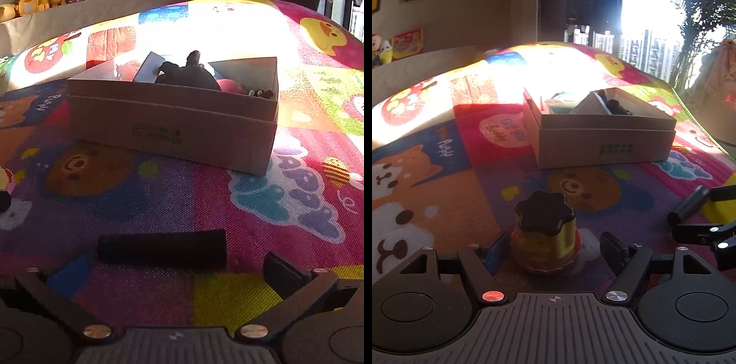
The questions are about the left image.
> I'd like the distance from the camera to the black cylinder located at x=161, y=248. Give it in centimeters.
15.0 centimeters.
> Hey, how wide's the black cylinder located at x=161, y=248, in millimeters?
About 21 millimeters.
